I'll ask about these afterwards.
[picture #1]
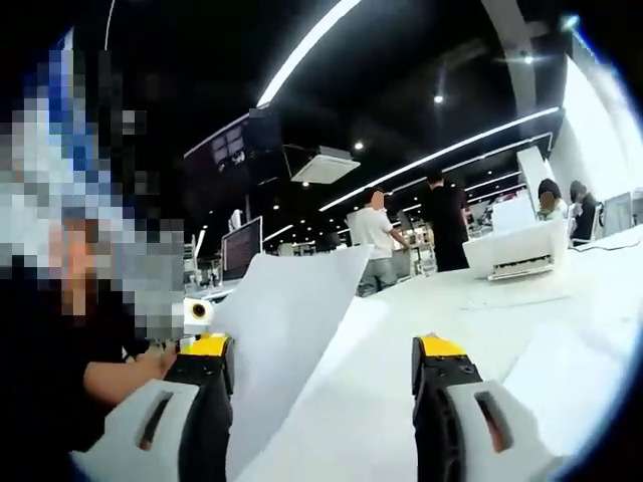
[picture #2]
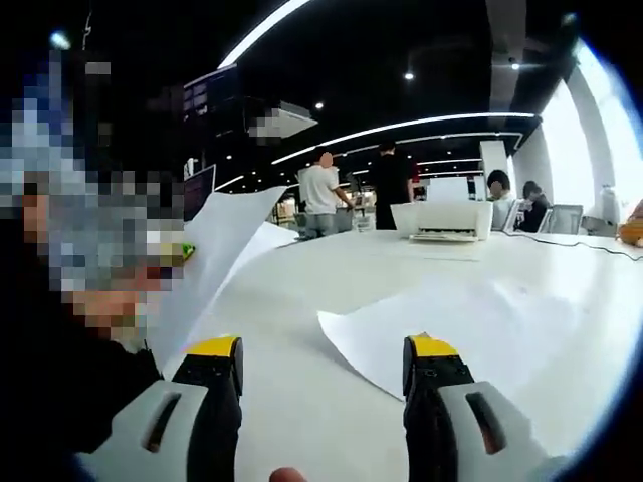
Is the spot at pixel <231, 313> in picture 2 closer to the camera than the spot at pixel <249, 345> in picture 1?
no
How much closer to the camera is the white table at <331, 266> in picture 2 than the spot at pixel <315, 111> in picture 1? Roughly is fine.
1.9 m
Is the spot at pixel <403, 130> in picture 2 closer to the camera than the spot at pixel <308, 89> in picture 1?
no
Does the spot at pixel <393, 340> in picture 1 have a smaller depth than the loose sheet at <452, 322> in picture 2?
no
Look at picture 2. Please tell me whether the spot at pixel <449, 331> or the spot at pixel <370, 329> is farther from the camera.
the spot at pixel <370, 329>
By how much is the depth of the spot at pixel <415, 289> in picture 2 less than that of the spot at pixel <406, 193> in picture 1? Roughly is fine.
5.2 m
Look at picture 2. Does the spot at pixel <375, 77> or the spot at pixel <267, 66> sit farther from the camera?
the spot at pixel <375, 77>
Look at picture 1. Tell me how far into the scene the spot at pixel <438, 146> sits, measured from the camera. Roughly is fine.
3.5 m
